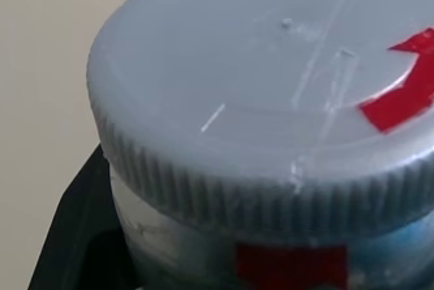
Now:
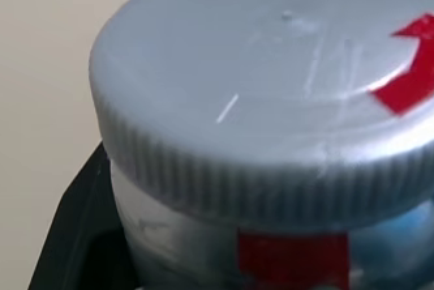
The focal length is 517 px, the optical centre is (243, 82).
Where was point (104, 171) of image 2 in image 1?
on the gripper
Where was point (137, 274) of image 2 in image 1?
on the gripper
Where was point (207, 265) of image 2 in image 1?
on the gripper
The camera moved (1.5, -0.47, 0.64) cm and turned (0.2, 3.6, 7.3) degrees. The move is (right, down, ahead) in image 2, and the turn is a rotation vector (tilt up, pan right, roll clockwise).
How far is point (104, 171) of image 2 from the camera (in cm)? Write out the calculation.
Match in image 1: it moves with the camera, so can't triangulate
Depth ≈ 9.2 cm
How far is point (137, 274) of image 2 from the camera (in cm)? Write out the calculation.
Match in image 1: it moves with the camera, so can't triangulate
Depth ≈ 8.1 cm
